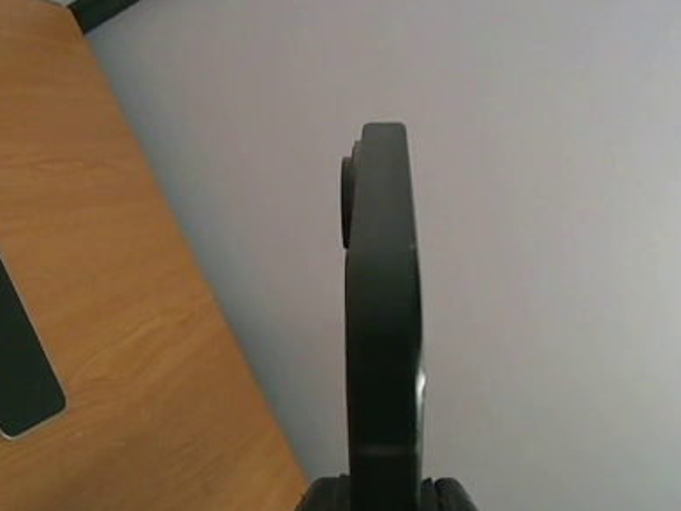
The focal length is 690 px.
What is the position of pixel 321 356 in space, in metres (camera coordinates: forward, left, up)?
(0.876, 0.024, -0.129)

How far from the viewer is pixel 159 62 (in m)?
0.861

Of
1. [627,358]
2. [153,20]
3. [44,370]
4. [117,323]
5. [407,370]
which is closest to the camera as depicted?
[407,370]

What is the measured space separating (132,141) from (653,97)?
0.593m

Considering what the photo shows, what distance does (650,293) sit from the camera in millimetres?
775

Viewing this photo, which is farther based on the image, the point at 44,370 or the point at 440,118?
the point at 440,118

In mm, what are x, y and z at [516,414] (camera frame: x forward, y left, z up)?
(832, -216, -195)

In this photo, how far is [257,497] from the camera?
2.395 ft

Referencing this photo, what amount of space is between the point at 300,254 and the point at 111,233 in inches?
9.57

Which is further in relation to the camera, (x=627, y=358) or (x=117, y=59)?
(x=117, y=59)

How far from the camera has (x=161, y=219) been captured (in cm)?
79.8

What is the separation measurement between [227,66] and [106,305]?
1.155ft

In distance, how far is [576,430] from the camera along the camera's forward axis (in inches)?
32.21

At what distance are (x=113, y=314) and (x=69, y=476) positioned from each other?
0.562ft

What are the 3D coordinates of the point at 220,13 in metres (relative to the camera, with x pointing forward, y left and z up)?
(0.837, 0.143, 0.290)

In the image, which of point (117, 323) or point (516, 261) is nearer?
point (117, 323)

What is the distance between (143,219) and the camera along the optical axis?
2.513 feet

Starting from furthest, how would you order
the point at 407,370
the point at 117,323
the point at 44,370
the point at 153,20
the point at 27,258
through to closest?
the point at 153,20, the point at 117,323, the point at 27,258, the point at 44,370, the point at 407,370

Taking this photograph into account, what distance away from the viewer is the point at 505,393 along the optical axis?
832 mm

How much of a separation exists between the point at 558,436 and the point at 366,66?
500mm

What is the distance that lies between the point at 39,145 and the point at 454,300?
0.480 meters

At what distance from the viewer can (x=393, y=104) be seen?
0.810m

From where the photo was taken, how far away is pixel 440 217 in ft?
2.684
